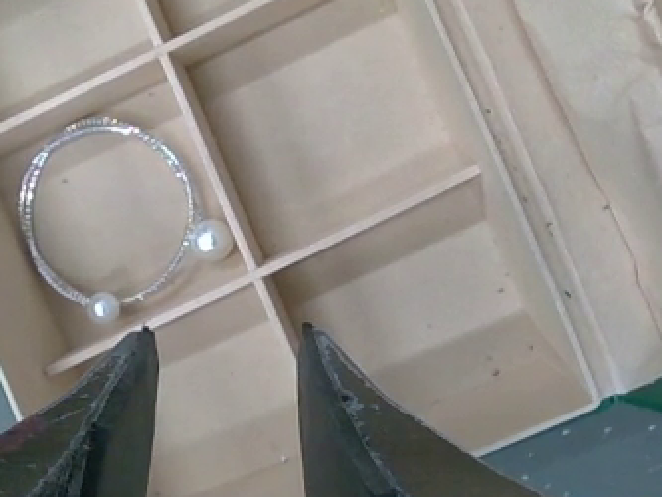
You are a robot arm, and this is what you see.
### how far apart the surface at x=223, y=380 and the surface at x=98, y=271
6.2 centimetres.

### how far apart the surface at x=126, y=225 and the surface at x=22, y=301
4.6 centimetres.

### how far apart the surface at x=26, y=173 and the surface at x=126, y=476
20.8 centimetres.

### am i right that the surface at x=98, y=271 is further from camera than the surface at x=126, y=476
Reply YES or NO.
YES.

